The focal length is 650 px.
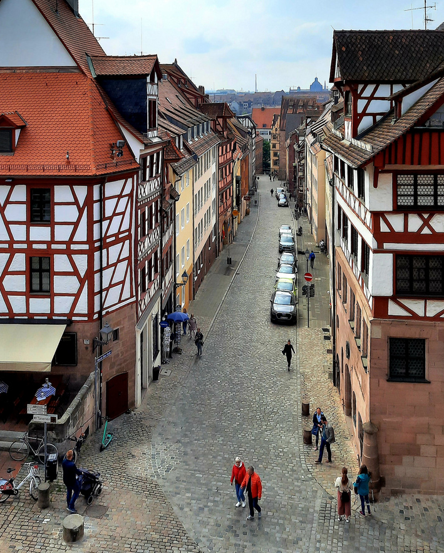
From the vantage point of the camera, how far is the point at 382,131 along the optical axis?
64.6ft

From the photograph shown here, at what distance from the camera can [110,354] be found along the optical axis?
23890 mm

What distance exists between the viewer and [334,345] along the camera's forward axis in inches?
1259

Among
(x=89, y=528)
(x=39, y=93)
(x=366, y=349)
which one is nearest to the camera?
(x=89, y=528)

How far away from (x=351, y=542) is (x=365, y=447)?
2.93 m

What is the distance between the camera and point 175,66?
67818mm

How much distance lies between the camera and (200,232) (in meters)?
49.7

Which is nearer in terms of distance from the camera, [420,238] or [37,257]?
[420,238]

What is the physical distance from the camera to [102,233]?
23255mm

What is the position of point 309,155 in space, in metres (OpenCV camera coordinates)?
(9.93, -13.69, 73.35)

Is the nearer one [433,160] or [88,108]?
[433,160]

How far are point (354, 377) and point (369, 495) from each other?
15.7ft

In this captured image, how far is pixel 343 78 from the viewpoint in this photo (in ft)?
67.8

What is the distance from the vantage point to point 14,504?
58.5 ft

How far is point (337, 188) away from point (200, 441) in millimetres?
13746

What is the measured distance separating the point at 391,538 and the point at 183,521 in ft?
18.3

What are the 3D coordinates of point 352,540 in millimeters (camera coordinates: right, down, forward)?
(3453, 7010, 17602)

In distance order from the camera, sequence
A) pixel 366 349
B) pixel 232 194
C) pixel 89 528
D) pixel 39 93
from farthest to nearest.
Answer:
pixel 232 194 → pixel 39 93 → pixel 366 349 → pixel 89 528

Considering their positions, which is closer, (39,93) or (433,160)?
(433,160)

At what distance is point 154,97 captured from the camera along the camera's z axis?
27884mm

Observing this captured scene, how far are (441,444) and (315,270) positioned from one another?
35013 millimetres

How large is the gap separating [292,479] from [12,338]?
10.6 metres

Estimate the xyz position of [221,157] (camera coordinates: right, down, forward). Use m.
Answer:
(-0.06, -11.86, 64.32)
